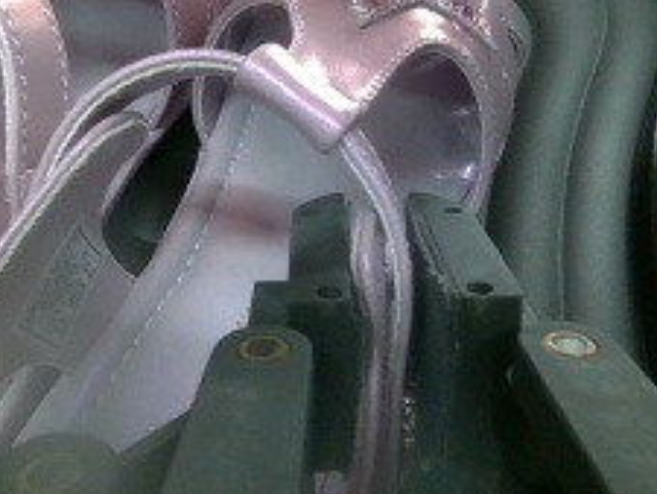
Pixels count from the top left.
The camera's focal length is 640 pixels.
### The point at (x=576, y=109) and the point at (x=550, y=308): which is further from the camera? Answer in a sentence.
The more distant is the point at (x=576, y=109).

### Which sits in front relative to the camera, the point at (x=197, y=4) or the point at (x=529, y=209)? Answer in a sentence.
That would be the point at (x=197, y=4).

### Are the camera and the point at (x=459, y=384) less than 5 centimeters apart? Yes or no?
no

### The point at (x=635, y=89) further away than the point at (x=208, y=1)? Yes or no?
yes

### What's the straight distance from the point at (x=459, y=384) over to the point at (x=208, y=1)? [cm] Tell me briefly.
Roughly 11 centimeters in a straight line.

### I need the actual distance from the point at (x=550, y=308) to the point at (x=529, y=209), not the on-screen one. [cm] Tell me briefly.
Approximately 3 centimeters.

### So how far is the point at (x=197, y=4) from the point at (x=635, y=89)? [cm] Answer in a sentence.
My estimate is 12 centimeters.

